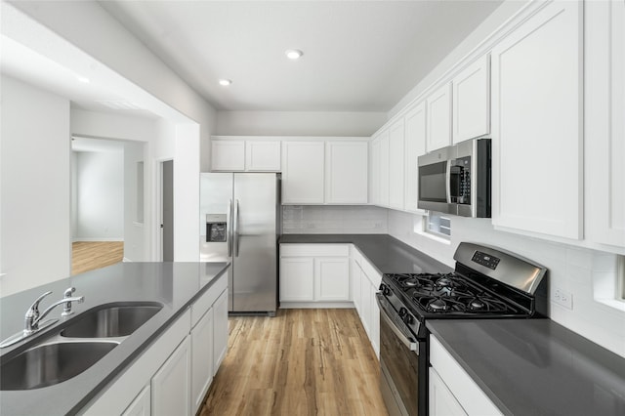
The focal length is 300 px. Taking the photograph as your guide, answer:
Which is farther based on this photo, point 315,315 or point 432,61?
point 315,315

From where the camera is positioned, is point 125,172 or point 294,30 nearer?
point 294,30

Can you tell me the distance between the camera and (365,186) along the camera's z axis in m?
4.09

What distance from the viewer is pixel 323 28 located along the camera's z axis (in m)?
2.18

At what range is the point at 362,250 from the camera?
321 centimetres

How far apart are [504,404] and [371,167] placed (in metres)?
3.32

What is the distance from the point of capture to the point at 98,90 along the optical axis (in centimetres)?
353

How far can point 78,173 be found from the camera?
9016 millimetres

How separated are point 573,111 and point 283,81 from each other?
2.73 meters

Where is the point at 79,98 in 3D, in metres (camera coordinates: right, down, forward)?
(-3.00, -1.42, 3.84)

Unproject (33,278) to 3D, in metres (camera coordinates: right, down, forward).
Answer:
(-3.34, 0.85, 3.57)

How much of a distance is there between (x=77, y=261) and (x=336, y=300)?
6.38 metres

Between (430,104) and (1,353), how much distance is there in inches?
101

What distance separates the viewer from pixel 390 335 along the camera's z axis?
1.85 m

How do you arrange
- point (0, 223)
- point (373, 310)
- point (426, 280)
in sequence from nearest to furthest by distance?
point (426, 280)
point (373, 310)
point (0, 223)

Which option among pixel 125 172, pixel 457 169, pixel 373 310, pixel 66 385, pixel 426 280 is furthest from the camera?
pixel 125 172

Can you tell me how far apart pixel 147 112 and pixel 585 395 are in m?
5.28

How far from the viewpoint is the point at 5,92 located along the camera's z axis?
329cm

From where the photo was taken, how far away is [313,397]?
2189mm

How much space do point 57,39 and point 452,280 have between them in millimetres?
2808

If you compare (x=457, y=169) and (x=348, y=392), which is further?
(x=348, y=392)

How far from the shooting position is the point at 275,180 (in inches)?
142

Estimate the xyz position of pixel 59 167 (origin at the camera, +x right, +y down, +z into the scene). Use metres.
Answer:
(-3.21, -0.51, 3.77)
